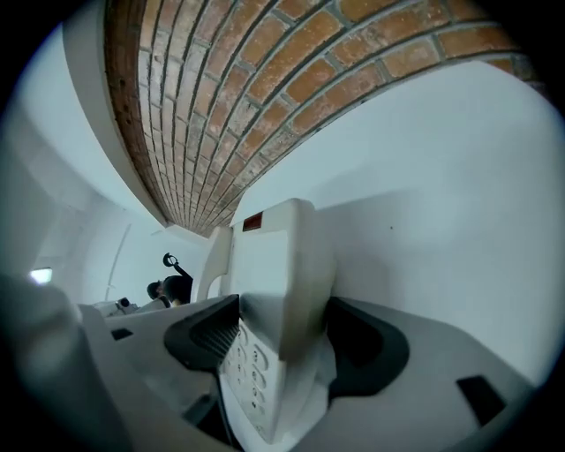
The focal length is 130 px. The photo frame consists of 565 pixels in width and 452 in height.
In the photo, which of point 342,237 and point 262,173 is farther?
point 262,173

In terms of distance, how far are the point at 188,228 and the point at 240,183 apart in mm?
1879

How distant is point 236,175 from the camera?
0.484m

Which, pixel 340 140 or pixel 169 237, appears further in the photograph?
pixel 169 237

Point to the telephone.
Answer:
(274, 292)

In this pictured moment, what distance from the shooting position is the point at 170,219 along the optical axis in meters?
1.683

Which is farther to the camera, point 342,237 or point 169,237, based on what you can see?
point 169,237

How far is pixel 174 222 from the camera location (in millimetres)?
1787

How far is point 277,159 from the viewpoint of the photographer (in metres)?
0.368

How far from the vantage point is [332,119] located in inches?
8.80

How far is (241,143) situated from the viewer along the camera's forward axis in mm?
339

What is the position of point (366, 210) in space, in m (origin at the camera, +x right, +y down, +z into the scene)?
(0.082, -0.018, 0.116)

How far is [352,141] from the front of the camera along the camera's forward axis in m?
0.166

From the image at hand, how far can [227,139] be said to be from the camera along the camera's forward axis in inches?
13.22

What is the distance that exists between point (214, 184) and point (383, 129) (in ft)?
2.145

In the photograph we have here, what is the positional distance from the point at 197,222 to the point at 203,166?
3.575 feet

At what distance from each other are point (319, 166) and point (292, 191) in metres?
0.067

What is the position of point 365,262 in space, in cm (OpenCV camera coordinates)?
(7.0, 2.8, 10.0)
